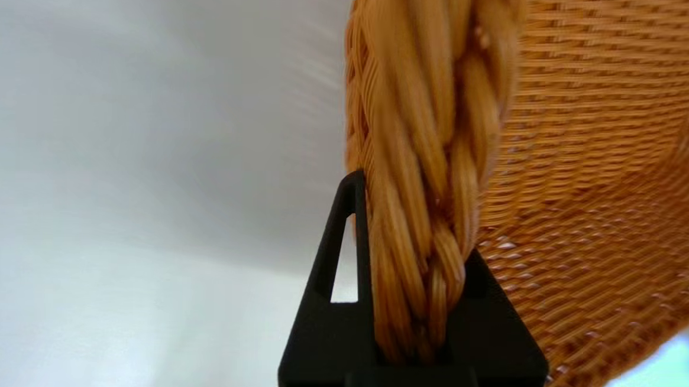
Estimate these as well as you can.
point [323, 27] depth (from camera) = 17.3 centimeters
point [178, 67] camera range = 16.7 centimeters
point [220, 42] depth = 16.6 centimeters
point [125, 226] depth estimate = 19.9 centimeters
